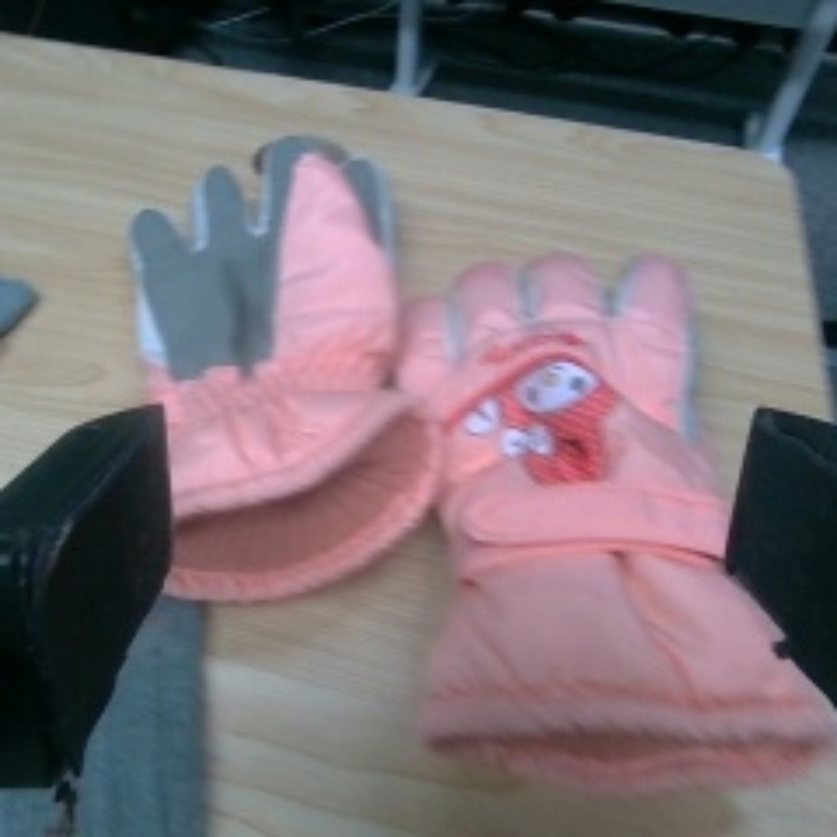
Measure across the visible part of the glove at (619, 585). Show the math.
Physical size: about 16.1 cm
Opposite edges: (598, 284), (634, 792)
Size in the image = sqrt((634 - 598)^2 + (792 - 284)^2) = 509 px
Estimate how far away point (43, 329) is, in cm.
30.8
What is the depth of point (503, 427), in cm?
23.3
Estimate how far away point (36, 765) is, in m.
0.067
